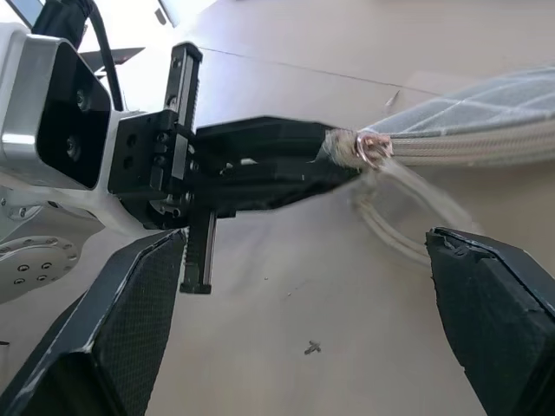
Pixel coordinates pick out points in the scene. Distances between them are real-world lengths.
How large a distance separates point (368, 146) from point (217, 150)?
0.069 metres

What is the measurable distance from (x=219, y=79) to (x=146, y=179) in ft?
1.186

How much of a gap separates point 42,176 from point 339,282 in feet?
0.524

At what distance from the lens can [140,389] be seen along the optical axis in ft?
0.225

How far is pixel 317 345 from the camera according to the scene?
0.188 m

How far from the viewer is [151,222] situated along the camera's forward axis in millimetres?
160

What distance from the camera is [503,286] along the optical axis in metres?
0.065

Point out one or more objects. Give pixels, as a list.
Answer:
- strap (399, 209)

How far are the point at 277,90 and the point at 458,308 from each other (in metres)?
0.345

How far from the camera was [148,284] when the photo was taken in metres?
0.074

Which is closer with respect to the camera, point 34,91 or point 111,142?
point 34,91

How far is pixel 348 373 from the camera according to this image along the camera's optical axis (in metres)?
0.173

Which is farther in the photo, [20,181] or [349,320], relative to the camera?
[349,320]

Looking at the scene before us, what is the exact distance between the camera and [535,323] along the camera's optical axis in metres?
0.058

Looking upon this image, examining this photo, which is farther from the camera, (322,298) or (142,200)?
(322,298)

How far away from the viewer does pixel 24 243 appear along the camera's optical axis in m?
0.184

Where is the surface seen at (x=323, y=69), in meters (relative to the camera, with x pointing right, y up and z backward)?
(0.057, 0.154, -0.379)

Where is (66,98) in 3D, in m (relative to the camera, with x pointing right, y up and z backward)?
(-0.067, 0.036, -0.110)
